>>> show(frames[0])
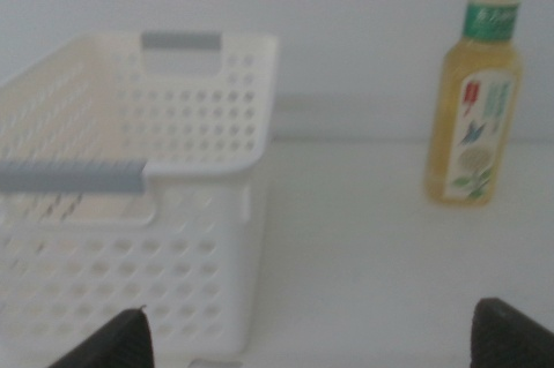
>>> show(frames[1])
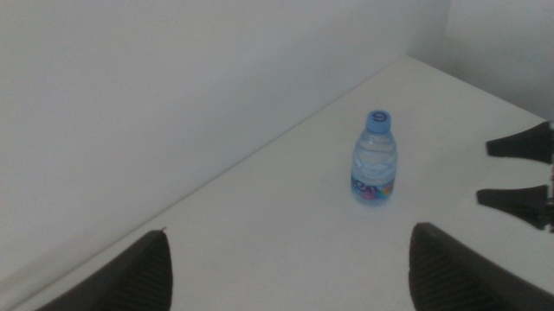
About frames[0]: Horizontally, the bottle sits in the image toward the right.
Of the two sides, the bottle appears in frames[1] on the right.
